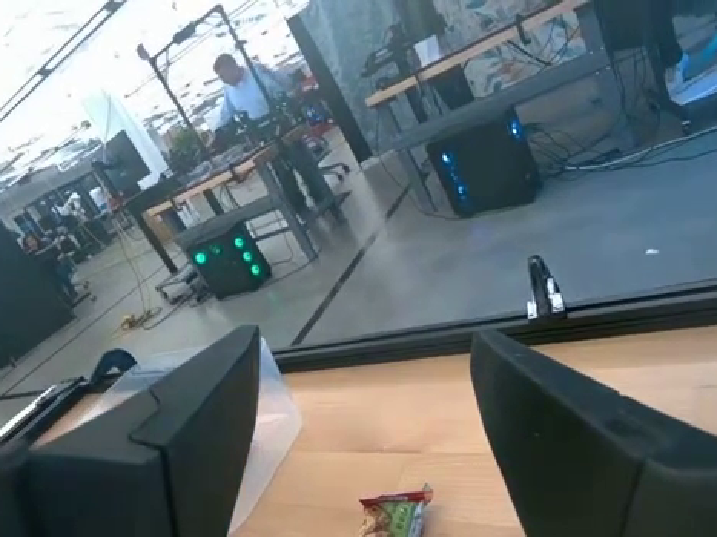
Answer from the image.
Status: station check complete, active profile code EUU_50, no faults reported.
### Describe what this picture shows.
A tilted view of a large indoor workspace with desks, cables and people in the background, and a wooden tabletop with a small snack packet in front.

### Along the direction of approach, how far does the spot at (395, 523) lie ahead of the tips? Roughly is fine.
114 mm

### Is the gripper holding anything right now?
No, its jaws are open and nothing is held between them.

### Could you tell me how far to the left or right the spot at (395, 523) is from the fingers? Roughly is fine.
Right 31 mm

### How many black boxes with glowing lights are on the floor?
Two

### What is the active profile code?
The active profile code is EUU_50.

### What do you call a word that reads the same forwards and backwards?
A palindrome

